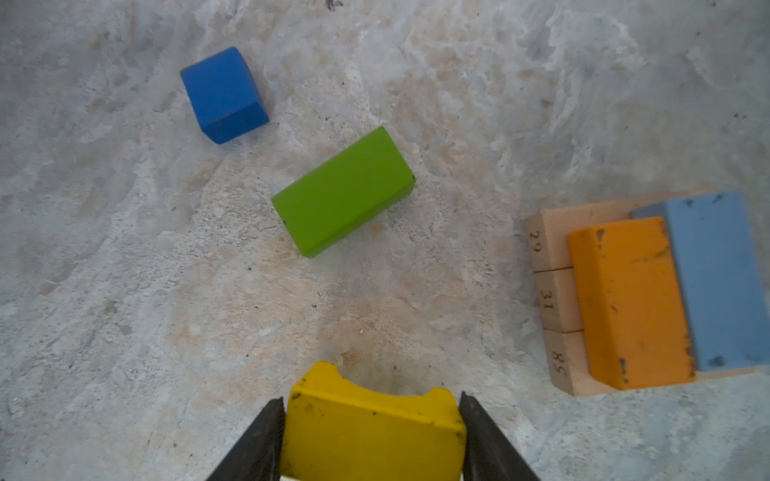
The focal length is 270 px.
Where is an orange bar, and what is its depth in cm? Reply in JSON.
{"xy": [637, 336], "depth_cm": 10.1}
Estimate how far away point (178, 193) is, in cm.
13.9
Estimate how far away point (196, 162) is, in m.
0.140
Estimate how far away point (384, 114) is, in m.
0.140
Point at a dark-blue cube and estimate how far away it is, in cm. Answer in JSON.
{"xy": [220, 85], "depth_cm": 12.7}
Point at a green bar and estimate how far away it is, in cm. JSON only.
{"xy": [365, 179], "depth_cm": 12.1}
